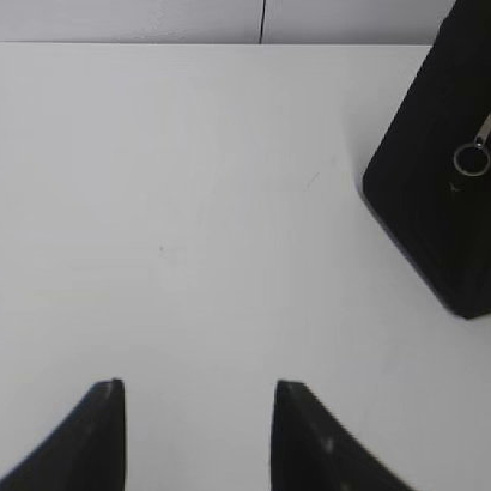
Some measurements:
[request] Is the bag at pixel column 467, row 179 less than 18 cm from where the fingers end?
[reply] no
